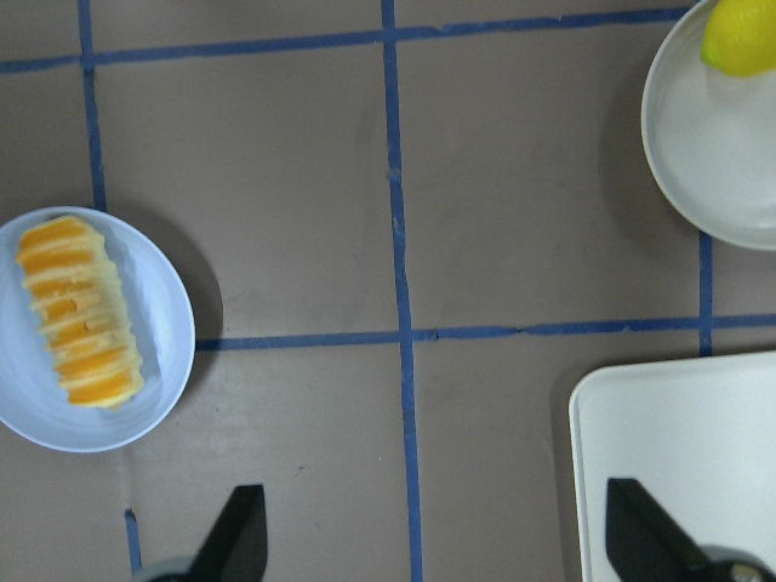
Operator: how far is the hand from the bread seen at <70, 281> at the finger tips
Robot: approx. 15 inches
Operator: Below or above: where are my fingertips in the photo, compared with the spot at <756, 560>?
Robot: above
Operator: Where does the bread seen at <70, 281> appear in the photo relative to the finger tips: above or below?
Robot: above
